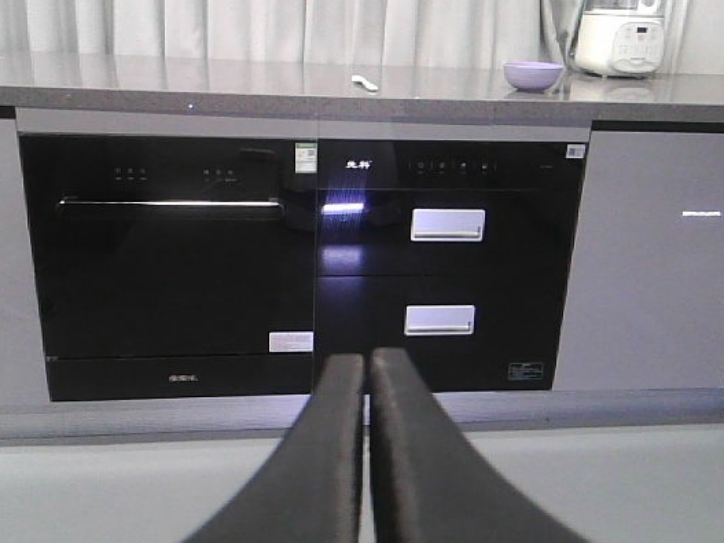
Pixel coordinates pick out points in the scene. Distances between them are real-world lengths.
> How far is it from the spot at pixel (161, 19) over to the spot at pixel (498, 154)?
3 ft
> Please report the distance between the lens and the spot at pixel (94, 388).
a: 5 ft
b: 3 ft
a
> What's the depth of the spot at pixel (510, 289) in this frame?
a: 11 ft
b: 5 ft
b
> Need depth of the spot at pixel (562, 164) from the camera.
a: 1 ft
b: 3 ft
c: 9 ft
d: 5 ft
d
> I wonder if the spot at pixel (712, 202) is further away from the camera than the spot at pixel (161, 19).
a: Yes
b: No
b
> Estimate depth: the spot at pixel (498, 154).
a: 5 ft
b: 3 ft
c: 2 ft
d: 8 ft
a
> The spot at pixel (510, 289) to the spot at pixel (318, 110), how far?
a: 1 ft
b: 4 ft
c: 2 ft
c
